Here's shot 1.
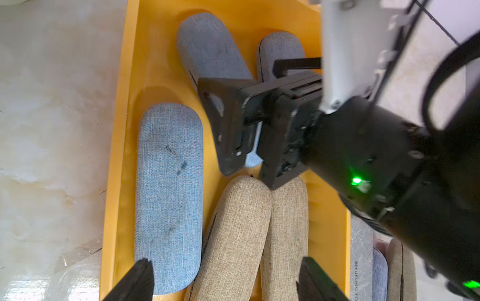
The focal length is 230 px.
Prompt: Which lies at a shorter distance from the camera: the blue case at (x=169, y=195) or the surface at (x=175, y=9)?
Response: the blue case at (x=169, y=195)

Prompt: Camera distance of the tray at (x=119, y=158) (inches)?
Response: about 5.7 inches

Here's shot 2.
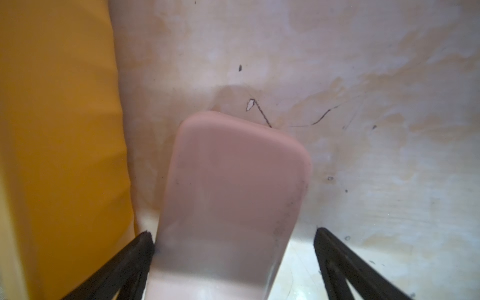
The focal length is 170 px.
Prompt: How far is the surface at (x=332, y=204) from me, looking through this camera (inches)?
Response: about 4.2 inches

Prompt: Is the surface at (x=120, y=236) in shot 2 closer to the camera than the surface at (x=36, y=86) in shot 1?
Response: yes

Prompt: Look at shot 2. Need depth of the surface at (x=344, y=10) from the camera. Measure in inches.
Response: about 3.5 inches

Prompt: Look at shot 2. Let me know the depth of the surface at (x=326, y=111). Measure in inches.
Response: about 3.9 inches

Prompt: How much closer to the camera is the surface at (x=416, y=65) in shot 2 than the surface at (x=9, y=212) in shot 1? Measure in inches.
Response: 3.0 inches

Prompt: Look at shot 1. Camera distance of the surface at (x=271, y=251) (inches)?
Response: about 10.1 inches

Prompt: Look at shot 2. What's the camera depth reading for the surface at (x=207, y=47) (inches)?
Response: about 4.0 inches

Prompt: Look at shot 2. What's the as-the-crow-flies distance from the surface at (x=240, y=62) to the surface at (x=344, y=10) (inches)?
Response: about 2.4 inches

